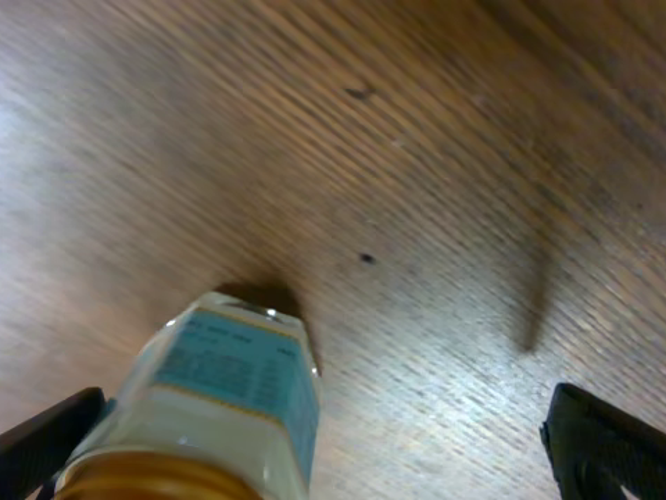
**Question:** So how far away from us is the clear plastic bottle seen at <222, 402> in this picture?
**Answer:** The depth is 3.1 inches.

